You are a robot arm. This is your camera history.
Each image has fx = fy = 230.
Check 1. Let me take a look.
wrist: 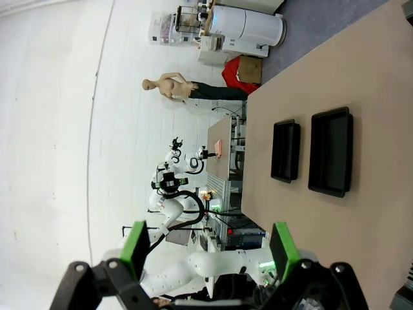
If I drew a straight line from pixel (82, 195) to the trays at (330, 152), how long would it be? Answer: 3.70 m
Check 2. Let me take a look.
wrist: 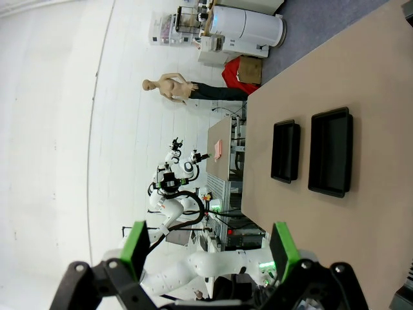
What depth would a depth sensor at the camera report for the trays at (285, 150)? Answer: 0.74 m
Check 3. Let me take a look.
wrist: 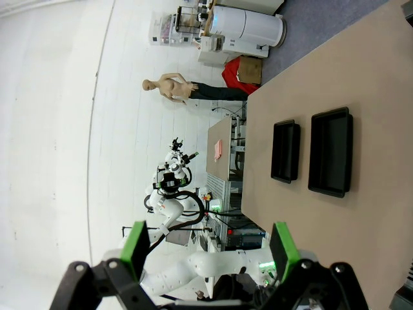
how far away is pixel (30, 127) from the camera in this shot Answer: 3.13 m
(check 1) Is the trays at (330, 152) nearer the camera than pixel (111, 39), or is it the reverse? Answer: the trays at (330, 152)
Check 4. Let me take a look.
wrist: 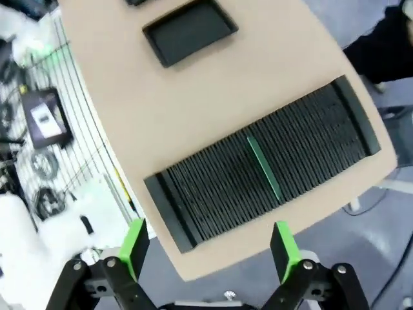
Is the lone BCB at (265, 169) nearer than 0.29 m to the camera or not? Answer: no
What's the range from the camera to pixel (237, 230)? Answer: 0.48 m
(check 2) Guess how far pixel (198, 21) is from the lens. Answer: 3.15 m
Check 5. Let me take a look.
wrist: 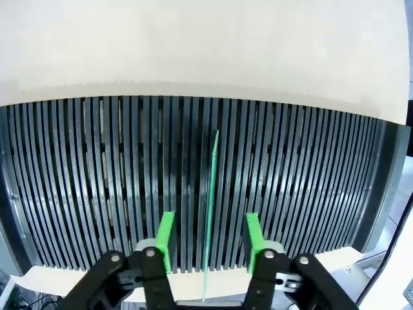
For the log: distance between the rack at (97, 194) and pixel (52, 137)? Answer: 0.06 m
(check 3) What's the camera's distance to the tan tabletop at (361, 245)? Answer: 0.37 m
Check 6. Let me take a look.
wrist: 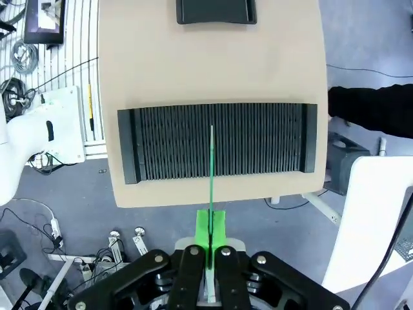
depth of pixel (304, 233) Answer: 1.72 m
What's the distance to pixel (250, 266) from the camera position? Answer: 0.10 m
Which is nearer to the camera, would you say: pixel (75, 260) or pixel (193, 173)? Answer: pixel (193, 173)
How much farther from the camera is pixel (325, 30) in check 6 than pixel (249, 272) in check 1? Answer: 0.35 m
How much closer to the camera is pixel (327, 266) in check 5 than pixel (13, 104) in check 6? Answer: 0.29 m
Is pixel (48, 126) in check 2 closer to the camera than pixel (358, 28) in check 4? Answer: no
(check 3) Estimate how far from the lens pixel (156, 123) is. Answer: 3.58 m
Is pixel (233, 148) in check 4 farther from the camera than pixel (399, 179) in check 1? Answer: yes
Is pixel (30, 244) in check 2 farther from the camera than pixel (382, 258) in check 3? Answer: yes
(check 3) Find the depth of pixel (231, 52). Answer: 3.02 m
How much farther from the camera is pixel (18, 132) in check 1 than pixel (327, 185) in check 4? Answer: 2.62 m
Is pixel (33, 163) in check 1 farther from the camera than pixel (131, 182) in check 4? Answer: yes
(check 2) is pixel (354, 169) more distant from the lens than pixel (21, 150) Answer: no
